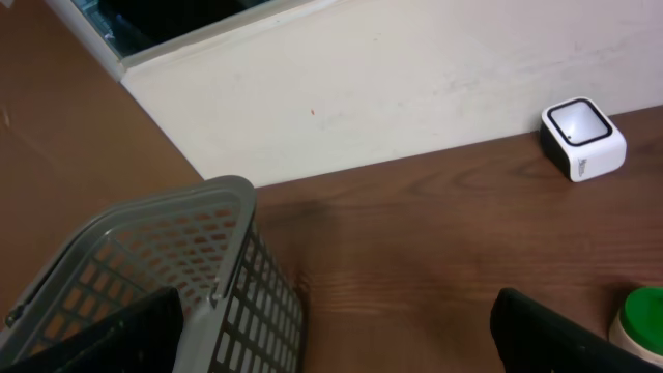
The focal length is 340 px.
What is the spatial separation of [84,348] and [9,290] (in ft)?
1.833

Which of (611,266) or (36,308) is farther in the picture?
(611,266)

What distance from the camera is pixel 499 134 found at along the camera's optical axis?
0.687 meters

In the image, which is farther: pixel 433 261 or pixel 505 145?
pixel 505 145

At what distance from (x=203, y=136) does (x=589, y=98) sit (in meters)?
0.782

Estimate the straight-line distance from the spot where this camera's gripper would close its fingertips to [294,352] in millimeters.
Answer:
430

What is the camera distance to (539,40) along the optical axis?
55.8cm

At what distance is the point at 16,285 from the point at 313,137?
1.756ft

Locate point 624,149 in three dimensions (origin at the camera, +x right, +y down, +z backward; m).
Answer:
(0.460, -0.059, -0.528)

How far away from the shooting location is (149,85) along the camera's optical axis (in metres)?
0.675

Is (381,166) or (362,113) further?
(381,166)

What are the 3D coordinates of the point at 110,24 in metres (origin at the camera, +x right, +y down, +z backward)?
(-0.440, -0.319, -0.653)

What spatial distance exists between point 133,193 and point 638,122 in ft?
3.141

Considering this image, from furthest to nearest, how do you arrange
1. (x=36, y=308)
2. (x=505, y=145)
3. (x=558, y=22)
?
1. (x=505, y=145)
2. (x=558, y=22)
3. (x=36, y=308)

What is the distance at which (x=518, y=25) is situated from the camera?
54.4 centimetres

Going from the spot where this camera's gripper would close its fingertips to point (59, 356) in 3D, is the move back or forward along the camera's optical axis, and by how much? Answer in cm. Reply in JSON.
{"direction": "back", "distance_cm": 3.6}

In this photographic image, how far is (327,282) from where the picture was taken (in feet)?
1.956

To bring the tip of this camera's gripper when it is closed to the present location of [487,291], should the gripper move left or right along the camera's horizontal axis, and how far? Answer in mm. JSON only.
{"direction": "right", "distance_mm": 228}

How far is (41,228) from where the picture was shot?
0.494 m

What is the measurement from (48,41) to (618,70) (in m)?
0.977

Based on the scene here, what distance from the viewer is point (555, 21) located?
53.5 centimetres

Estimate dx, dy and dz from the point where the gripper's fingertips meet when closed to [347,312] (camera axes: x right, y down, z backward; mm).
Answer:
(22, 170, -450)

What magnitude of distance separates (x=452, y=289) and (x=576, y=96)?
43.6cm

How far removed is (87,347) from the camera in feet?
0.206

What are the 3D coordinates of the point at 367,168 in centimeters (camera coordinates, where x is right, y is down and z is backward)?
(7.4, -4.2, -76.5)

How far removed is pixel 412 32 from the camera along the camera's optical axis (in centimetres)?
56.5

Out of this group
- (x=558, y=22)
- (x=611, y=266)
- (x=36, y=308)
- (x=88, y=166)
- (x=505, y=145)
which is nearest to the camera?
(x=36, y=308)
